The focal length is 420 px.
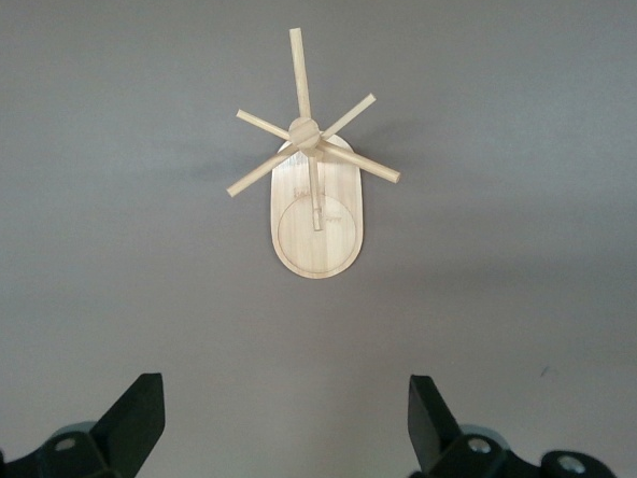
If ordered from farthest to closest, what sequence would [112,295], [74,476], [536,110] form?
[112,295], [536,110], [74,476]

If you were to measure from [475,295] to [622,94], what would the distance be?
1.164ft

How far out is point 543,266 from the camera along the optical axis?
0.638 meters

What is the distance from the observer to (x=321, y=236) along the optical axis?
2.071 feet

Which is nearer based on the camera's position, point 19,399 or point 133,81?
point 133,81

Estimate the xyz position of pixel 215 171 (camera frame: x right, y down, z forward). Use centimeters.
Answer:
(-15.6, -10.2, 63.0)

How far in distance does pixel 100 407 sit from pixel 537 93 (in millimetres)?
848

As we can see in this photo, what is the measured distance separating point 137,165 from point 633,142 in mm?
735

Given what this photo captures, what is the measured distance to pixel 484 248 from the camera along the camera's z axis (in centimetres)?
63.6

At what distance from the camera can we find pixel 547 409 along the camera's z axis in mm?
671

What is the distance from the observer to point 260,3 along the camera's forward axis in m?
0.594

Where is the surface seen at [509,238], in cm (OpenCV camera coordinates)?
(28.9, -0.1, 63.3)

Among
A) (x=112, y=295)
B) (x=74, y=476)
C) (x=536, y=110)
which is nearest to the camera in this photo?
(x=74, y=476)

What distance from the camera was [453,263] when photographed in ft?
2.103

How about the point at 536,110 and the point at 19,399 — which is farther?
the point at 19,399

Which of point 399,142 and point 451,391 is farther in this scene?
point 451,391

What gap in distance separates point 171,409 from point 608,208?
75.8cm

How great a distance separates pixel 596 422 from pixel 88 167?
901 mm

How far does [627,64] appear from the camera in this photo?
1.949 ft

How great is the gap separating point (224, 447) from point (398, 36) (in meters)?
0.705

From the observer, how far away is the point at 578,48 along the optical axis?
592mm

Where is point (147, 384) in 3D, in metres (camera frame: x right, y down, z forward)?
(-0.057, 0.049, 0.137)

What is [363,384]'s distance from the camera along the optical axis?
0.673 metres
